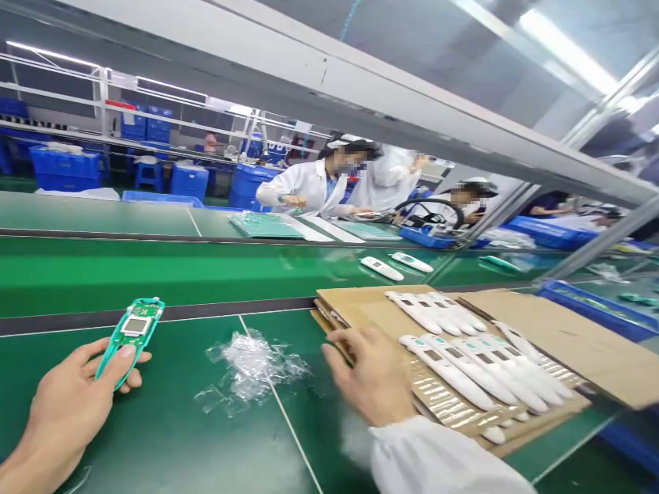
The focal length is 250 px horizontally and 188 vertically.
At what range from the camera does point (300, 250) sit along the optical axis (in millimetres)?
1606

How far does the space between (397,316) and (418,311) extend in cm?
5.9

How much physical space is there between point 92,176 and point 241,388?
2998mm

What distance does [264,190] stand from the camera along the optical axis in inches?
45.21

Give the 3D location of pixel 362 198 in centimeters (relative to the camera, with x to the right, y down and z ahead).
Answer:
(19.3, -41.8, 177.1)

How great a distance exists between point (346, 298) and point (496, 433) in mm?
286

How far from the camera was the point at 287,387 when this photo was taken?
334 millimetres

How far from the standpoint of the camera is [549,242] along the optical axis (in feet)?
8.90

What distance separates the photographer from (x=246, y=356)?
0.34m

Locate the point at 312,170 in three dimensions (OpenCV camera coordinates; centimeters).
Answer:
(-9.1, -50.8, 128.3)

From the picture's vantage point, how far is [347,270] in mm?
2071

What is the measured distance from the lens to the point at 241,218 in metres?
0.90

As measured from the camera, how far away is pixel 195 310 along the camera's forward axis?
38.7cm

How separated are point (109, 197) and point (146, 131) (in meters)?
4.58

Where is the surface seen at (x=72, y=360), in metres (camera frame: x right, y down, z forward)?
(-0.252, 0.154, 0.179)

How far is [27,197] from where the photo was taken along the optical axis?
0.98m
